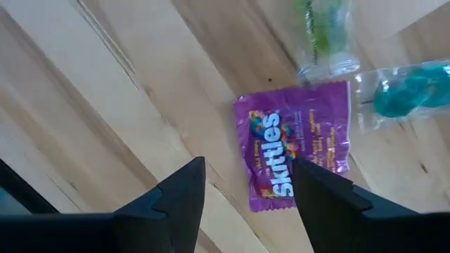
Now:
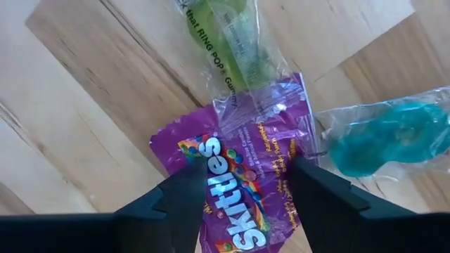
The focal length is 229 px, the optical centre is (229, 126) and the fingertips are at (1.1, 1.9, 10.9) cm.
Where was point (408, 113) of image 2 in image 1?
[435, 72]
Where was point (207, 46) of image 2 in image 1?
[308, 15]
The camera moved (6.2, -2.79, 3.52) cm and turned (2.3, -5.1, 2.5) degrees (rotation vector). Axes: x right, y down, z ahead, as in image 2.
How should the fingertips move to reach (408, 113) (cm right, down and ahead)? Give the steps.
In image 1: (435, 72)
Lens distortion: small
With the camera's turn undone = (435, 72) rotated by (-2.3, 5.1, -2.5) degrees = (470, 67)
Parallax in x = 470 - 408 = 62 px
Pixels from centre = 470 - 229 = 241 px
Depth = (focal length * move right - pixels from centre * move ahead) / parallax = (229 * 6.2 - 241 * 3.52) / 62 = (1419.8 - 848.32) / 62 = 571.48 / 62 = 9.2 cm
Right of the camera = (x - centre x) * depth / focal length = (408 - 229) * 9.2 / 229 = 7.2 cm
Down from the camera = (y - centre y) * depth / focal length = (113 - 126) * 9.2 / 229 = -0.5 cm
Offset = (right, down, depth) - fingertips = (7.2, -0.5, 9.2) - (1.1, 1.9, 10.9) = (6.1, -2.4, -1.7) cm
Between the fingers? no
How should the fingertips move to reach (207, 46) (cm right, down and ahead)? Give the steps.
In image 1: (308, 15)
Lens distortion: small
With the camera's turn undone = (308, 15) rotated by (-2.3, 5.1, -2.5) degrees = (325, 19)
Parallax in x = 325 - 207 = 118 px
Pixels from centre = 325 - 229 = 96 px
Depth = (focal length * move right - pixels from centre * move ahead) / parallax = (229 * 6.2 - 96 * 3.52) / 118 = (1419.8 - 337.92) / 118 = 1081.88 / 118 = 9.2 cm
Right of the camera = (x - centre x) * depth / focal length = (207 - 229) * 9.2 / 229 = -0.9 cm
Down from the camera = (y - centre y) * depth / focal length = (46 - 126) * 9.2 / 229 = -3.2 cm
Offset = (right, down, depth) - fingertips = (-0.9, -3.2, 9.2) - (1.1, 1.9, 10.9) = (-2.0, -5.1, -1.7) cm
Between the fingers? no
